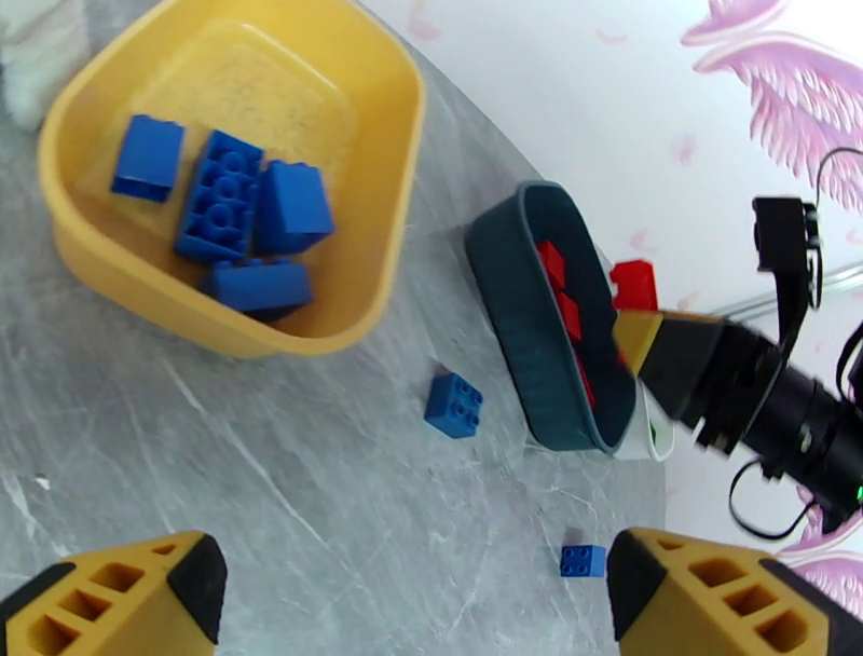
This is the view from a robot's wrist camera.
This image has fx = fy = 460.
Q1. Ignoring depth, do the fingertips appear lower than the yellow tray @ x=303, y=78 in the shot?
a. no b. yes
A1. b. yes

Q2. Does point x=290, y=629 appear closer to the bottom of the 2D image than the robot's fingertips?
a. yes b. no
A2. a. yes

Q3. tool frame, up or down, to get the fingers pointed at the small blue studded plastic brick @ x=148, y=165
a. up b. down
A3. a. up

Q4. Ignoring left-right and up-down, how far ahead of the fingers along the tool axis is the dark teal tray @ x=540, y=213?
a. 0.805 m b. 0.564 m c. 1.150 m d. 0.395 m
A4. d. 0.395 m

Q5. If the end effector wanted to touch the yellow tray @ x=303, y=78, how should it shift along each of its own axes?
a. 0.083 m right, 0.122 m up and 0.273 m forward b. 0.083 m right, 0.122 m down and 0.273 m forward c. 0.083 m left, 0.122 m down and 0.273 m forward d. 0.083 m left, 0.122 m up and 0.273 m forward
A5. d. 0.083 m left, 0.122 m up and 0.273 m forward

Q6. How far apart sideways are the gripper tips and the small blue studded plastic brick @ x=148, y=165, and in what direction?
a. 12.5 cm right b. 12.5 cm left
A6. b. 12.5 cm left

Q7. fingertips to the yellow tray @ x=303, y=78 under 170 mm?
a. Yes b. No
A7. b. No

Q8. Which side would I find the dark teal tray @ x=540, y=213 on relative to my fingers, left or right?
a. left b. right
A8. b. right

